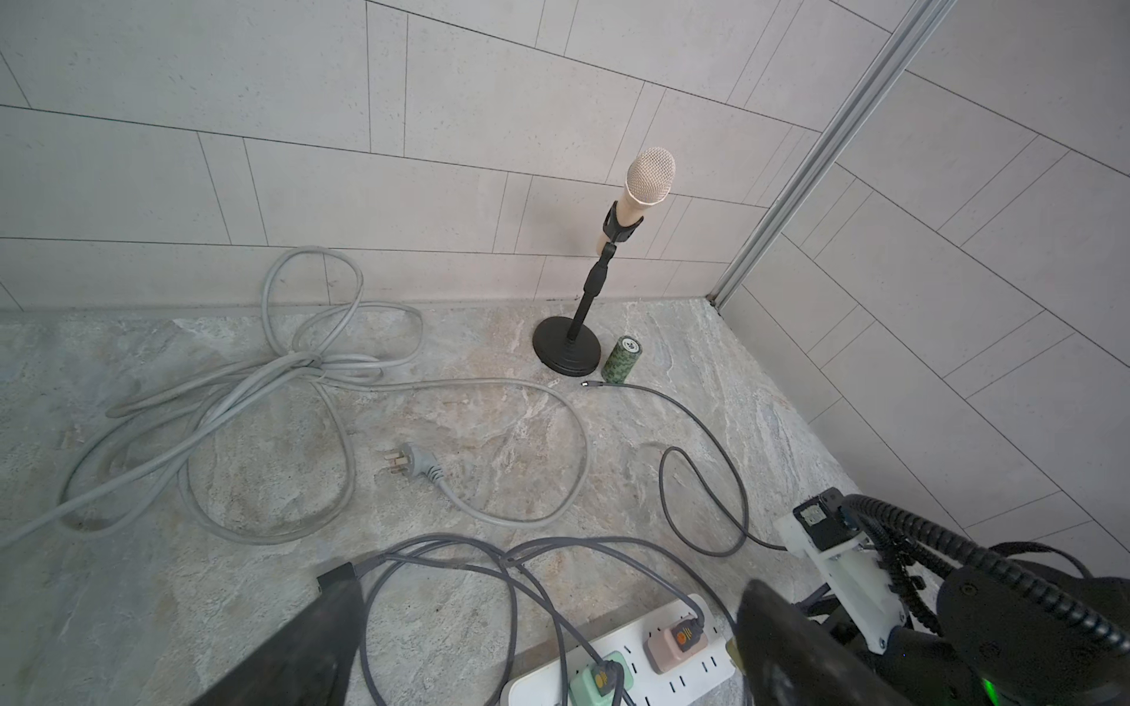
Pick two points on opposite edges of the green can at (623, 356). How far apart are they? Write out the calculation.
Real size ≈ 7.5 cm
Edge pixels: (608, 382), (634, 338)
Apparent size = √((634 − 608)² + (382 − 338)²) = 51 px
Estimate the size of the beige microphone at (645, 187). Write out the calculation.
Real size ≈ 8.5 cm
Edge pixels: (634, 223), (659, 148)
Apparent size = √((659 − 634)² + (223 − 148)²) = 79 px
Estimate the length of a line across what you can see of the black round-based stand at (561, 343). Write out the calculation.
Real size ≈ 10.9 cm
Edge pixels: (535, 330), (598, 363)
Apparent size = √((598 − 535)² + (363 − 330)²) = 71 px
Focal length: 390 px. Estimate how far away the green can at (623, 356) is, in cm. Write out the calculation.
Distance from the camera = focal length × real size ÷ apparent size = 390 × 7.5 ÷ 51 = 57.4 cm
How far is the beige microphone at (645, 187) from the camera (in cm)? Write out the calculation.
Distance from the camera = focal length × real size ÷ apparent size = 390 × 8.5 ÷ 79 = 42.0 cm
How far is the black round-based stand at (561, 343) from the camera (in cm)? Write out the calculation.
Distance from the camera = focal length × real size ÷ apparent size = 390 × 10.9 ÷ 71 = 59.9 cm
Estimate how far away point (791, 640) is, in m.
0.073
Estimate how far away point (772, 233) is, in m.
0.777
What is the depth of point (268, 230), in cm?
48.9
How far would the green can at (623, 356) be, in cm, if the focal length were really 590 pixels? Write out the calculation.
Distance from the camera = focal length × real size ÷ apparent size = 590 × 7.5 ÷ 51 = 86.8 cm
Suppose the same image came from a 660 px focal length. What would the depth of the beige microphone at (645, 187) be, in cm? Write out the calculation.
Distance from the camera = focal length × real size ÷ apparent size = 660 × 8.5 ÷ 79 = 71.0 cm
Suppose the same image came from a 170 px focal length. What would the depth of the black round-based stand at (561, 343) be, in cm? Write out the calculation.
Distance from the camera = focal length × real size ÷ apparent size = 170 × 10.9 ÷ 71 = 26.1 cm
